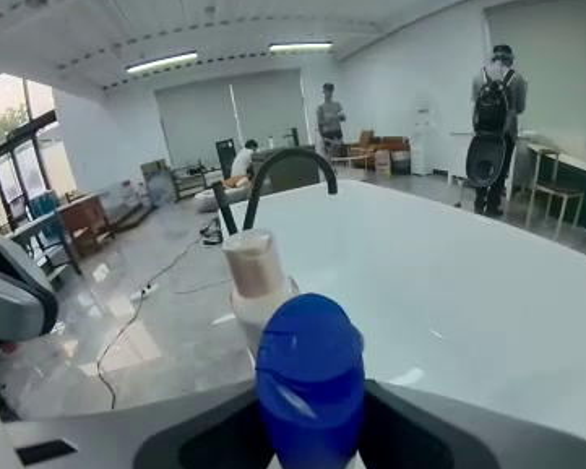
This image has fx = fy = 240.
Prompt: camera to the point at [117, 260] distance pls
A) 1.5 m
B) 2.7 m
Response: B) 2.7 m

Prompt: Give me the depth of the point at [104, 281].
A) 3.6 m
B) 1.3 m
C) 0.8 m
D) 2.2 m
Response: D) 2.2 m

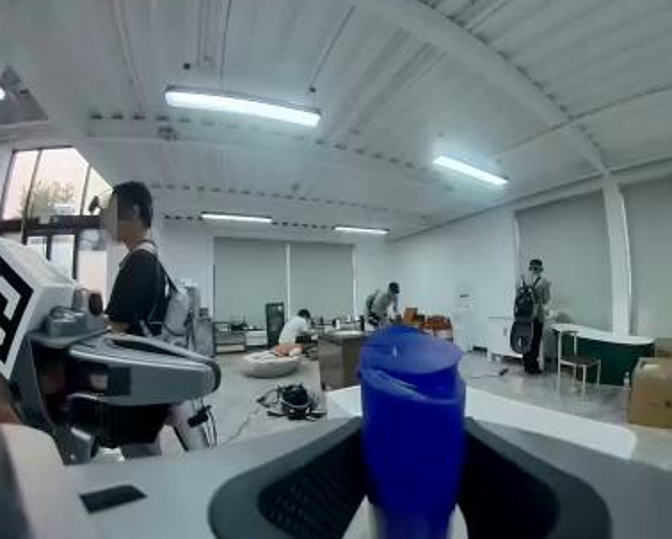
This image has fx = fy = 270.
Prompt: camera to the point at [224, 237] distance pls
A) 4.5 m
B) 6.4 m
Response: B) 6.4 m

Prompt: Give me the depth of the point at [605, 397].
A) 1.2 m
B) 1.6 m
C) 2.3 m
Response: B) 1.6 m

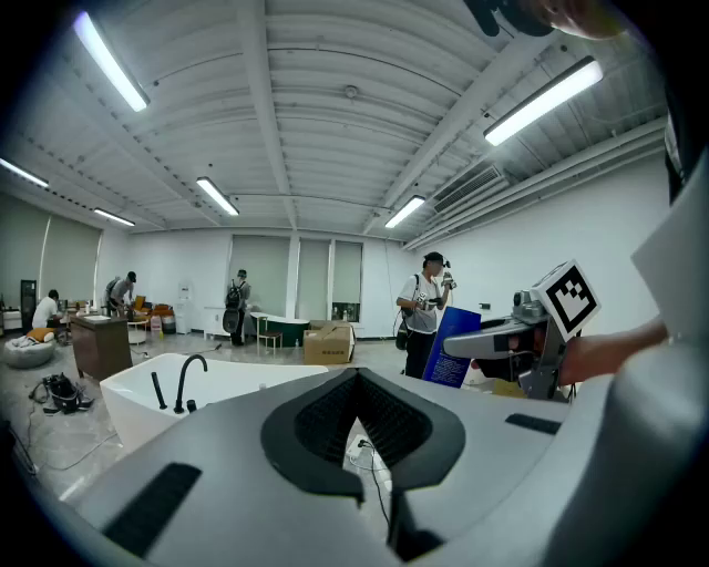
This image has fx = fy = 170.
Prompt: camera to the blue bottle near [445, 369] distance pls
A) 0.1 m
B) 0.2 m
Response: B) 0.2 m

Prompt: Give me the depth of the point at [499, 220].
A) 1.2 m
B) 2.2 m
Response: B) 2.2 m

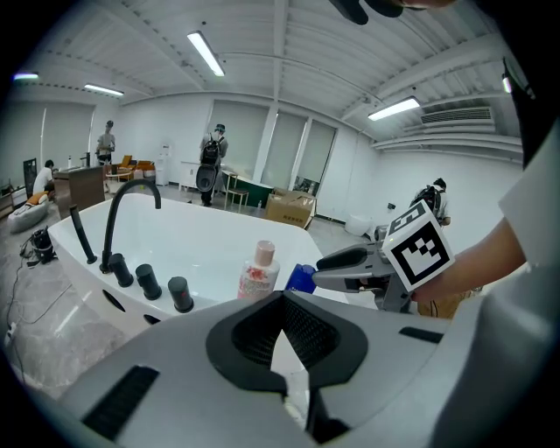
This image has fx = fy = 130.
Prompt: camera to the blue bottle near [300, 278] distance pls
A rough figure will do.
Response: 0.2 m

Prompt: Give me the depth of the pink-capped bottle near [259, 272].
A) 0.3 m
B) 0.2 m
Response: B) 0.2 m

